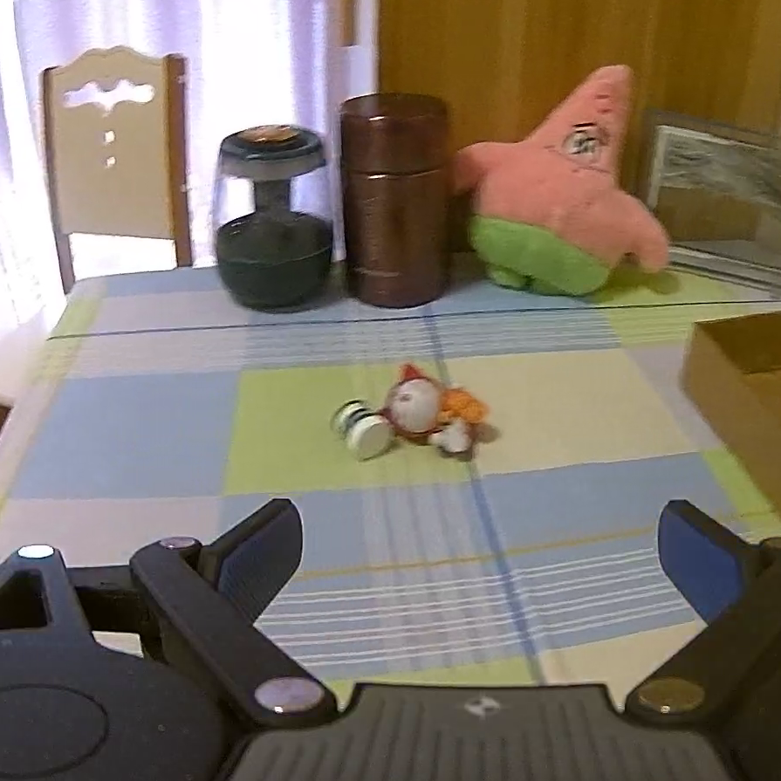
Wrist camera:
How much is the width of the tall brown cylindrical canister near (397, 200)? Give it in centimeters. Looks like 10.4 centimeters.
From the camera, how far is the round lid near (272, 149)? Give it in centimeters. About 54.8 centimeters from the camera.
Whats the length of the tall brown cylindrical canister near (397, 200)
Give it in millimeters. Roughly 209 millimeters.
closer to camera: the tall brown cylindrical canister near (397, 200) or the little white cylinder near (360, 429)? The little white cylinder is closest.
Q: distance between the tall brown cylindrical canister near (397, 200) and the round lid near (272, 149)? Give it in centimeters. roughly 12.4 centimeters
